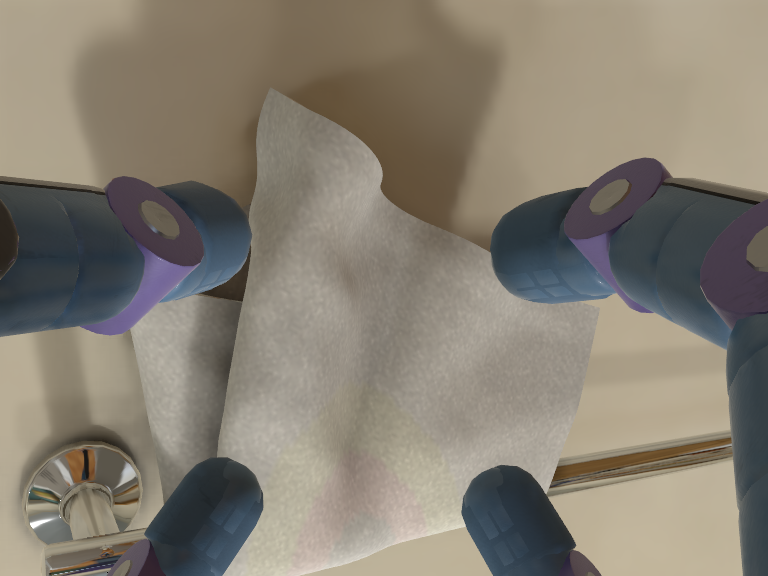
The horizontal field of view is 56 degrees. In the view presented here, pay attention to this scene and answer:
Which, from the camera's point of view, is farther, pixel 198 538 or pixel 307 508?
pixel 307 508

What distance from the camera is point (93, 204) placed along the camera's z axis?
0.109 m

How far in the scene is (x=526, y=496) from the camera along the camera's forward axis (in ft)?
0.577

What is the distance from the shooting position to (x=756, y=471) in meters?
0.070

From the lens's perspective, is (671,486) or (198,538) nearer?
(198,538)

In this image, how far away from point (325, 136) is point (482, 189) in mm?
171

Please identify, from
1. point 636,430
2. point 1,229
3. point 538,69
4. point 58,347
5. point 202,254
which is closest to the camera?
point 1,229

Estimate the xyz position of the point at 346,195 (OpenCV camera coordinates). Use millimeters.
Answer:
(-13, -31, 246)

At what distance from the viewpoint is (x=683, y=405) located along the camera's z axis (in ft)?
1.618

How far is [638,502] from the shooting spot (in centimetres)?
48.2

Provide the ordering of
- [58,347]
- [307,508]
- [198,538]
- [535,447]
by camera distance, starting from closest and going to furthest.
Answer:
[198,538], [307,508], [58,347], [535,447]

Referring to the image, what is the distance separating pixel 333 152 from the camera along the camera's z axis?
241 mm

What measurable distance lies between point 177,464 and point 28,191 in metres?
0.194

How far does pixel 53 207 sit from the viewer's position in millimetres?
101

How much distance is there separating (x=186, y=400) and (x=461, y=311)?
11.1 centimetres

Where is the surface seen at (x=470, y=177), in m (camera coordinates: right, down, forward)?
(0.047, -0.060, 0.392)

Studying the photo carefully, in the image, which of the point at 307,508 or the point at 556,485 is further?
the point at 556,485

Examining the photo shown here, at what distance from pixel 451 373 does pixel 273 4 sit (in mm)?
185

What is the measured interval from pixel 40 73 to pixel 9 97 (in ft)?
0.050

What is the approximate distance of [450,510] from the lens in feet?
1.006

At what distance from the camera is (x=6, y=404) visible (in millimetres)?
297

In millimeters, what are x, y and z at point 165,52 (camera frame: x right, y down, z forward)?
(-94, -101, 311)

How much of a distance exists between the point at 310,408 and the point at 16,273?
17.0cm
